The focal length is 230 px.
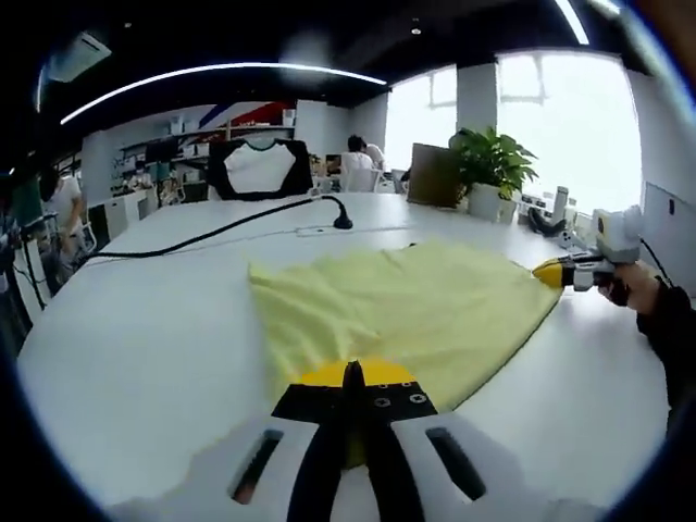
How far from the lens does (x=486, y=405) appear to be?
3.83 inches

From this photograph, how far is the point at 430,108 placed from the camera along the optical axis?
2825 millimetres

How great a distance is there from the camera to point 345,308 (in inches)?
6.94

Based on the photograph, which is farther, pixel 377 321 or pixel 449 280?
pixel 449 280

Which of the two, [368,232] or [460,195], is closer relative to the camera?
[368,232]

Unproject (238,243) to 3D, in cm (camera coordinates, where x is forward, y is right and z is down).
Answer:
(32.2, -18.3, -2.4)

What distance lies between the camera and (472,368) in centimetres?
12.3

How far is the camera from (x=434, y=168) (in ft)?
2.760

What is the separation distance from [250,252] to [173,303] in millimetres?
142

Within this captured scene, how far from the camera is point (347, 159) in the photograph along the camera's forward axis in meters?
2.595

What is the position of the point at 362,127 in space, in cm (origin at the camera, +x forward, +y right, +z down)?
(452.9, 14.9, -292.1)

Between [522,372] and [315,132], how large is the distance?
213.06 inches

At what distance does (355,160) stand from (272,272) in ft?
8.618

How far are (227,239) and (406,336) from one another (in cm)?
31.8

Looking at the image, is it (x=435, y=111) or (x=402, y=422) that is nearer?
(x=402, y=422)

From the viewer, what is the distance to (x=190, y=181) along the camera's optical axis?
3.684 meters

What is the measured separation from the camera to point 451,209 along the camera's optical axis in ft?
2.832

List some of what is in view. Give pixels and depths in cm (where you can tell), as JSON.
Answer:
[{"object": "potted plant", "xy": [495, 163], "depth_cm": 66.4}, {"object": "pale yellow garment", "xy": [419, 310], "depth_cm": 18.2}, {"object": "brown board", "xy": [435, 174], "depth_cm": 85.1}, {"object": "white table", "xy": [141, 337]}, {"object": "black cable", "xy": [216, 228]}, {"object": "small black stand", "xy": [342, 221], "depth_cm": 42.4}]
